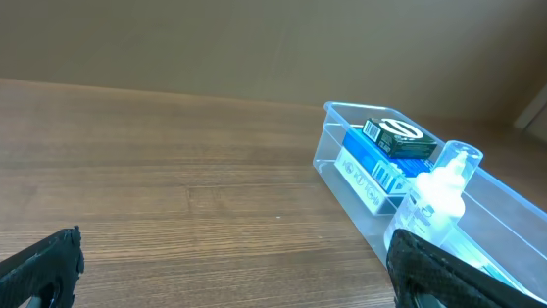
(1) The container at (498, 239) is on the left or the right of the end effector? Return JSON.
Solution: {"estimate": "right"}
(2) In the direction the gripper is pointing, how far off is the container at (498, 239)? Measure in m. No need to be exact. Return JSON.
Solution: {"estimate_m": 0.18}
